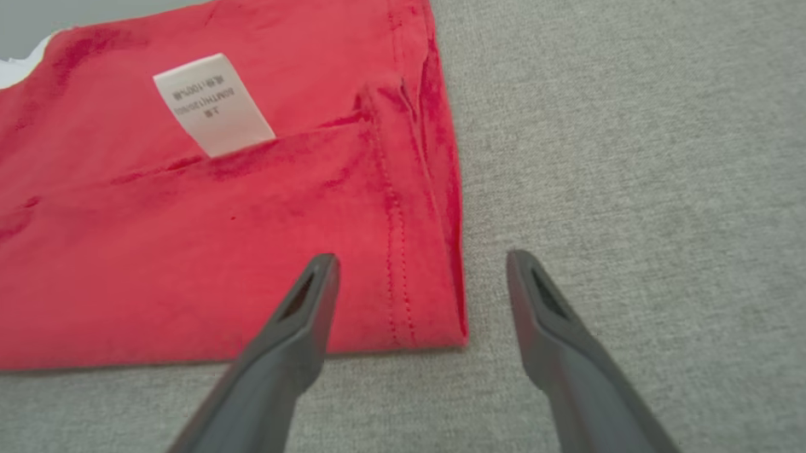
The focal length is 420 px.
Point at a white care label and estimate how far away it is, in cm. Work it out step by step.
Pixel: (203, 90)
Edge pixels: (182, 126), (245, 88)
Span in the image = √((245 − 182)² + (126 − 88)²) = 74 px
Physical span ≈ 2.6 cm
Depth = focal length × physical span ÷ span in the image = 420 × 2.6 ÷ 74 = 14.8 cm
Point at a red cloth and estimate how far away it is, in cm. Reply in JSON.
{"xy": [108, 248], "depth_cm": 15.9}
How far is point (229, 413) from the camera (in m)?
0.064
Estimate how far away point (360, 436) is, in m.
0.111
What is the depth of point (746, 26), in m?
0.162
